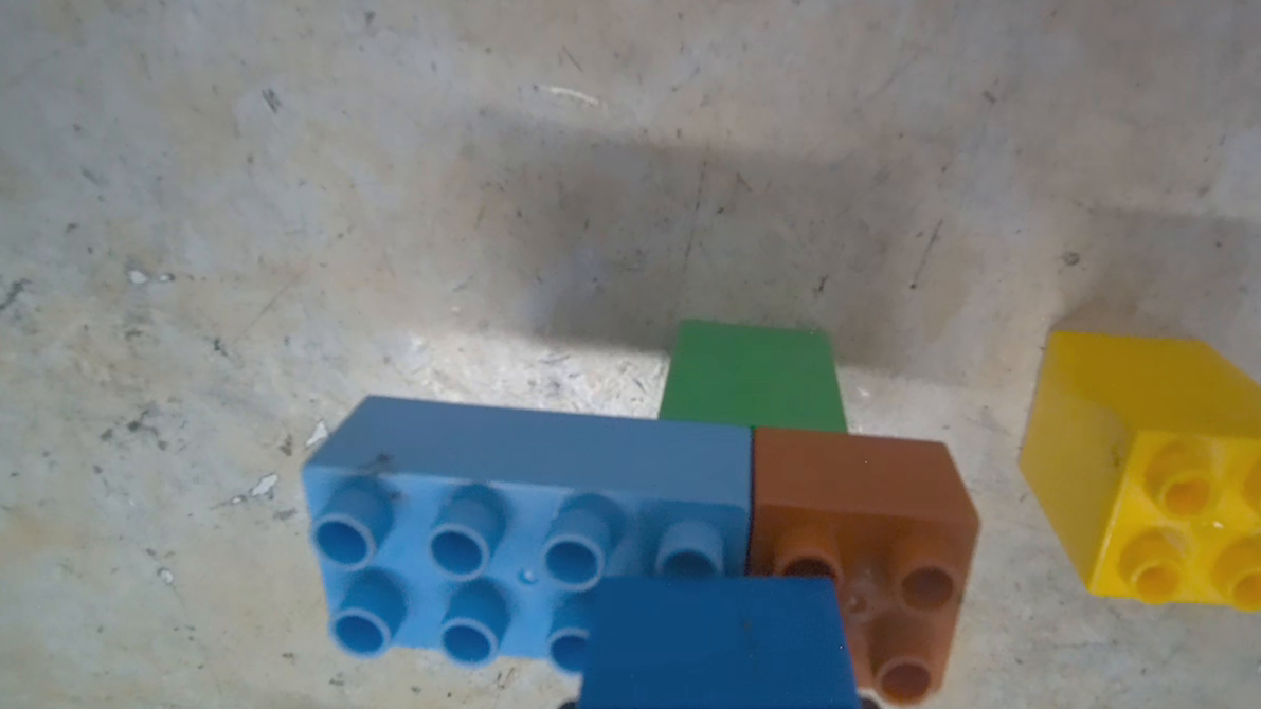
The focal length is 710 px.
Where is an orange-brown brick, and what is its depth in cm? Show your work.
Location: (864, 513)
Endpoints: (749, 557), (968, 578)
Apparent size = √((968 - 749)² + (578 - 557)²) = 220 px
Physical size ≈ 3.1 cm
Distance from the camera = focal length × physical size / apparent size = 710 × 3.1 / 220 = 10.0 cm
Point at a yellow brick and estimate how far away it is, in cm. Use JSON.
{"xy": [1173, 469], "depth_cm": 11.5}
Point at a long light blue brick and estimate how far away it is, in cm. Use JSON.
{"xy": [489, 513], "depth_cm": 10.1}
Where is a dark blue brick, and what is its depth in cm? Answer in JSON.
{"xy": [714, 690], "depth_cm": 8.2}
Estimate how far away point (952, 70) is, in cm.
13.2
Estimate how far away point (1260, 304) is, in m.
0.14
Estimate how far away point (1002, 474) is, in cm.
16.3
